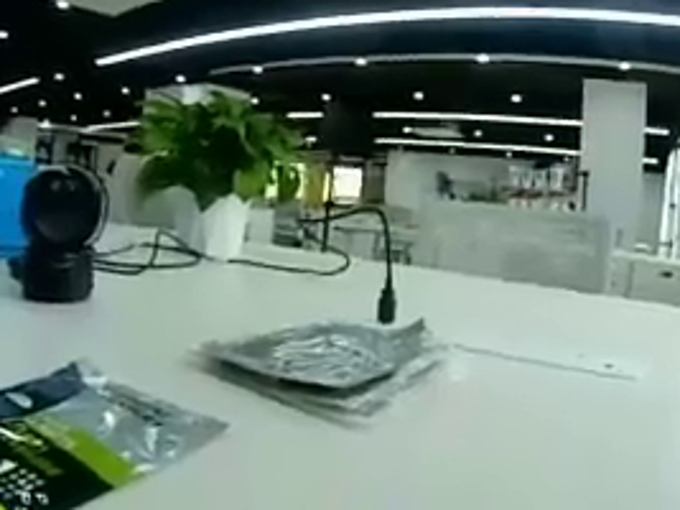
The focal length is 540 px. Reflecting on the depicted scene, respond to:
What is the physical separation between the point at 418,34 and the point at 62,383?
496.3 centimetres

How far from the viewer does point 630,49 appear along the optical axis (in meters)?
4.219

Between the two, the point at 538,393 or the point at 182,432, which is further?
the point at 538,393

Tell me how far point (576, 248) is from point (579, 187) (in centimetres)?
406.3

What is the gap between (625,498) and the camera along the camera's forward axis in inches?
8.17

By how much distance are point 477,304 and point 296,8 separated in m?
4.294

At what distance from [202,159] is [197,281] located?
30.2 centimetres

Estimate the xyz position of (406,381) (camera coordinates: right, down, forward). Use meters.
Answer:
(0.041, 0.080, 0.332)

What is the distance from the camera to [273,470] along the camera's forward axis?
228mm

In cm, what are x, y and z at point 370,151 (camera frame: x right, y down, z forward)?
(28.7, -97.9, 505.7)

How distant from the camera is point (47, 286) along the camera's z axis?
1.591 feet

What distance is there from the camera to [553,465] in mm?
247

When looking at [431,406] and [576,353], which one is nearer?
[431,406]

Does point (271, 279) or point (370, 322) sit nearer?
point (370, 322)

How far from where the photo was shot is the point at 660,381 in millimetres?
397

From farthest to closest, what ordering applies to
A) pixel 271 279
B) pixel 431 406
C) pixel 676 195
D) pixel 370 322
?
pixel 676 195, pixel 271 279, pixel 370 322, pixel 431 406

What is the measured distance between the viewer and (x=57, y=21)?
4.606m

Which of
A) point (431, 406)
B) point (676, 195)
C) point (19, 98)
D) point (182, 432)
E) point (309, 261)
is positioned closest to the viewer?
point (182, 432)

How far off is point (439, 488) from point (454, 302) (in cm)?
52.0

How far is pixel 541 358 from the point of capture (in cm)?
45.6

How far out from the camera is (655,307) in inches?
32.59

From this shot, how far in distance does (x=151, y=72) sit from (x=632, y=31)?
497.0 centimetres

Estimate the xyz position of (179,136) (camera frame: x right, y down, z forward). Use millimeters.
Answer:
(-287, -211, 919)
